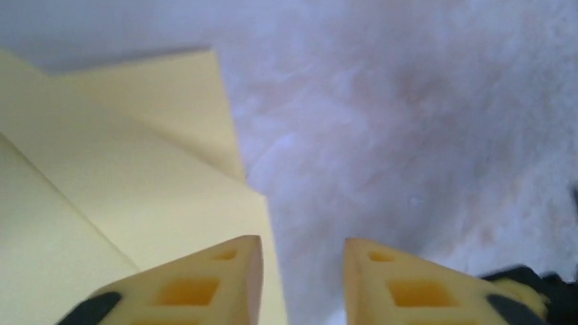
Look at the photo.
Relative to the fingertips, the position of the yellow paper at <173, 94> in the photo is higher.
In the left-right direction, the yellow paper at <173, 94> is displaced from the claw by 51 mm left.
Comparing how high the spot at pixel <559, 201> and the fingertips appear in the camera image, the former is higher.
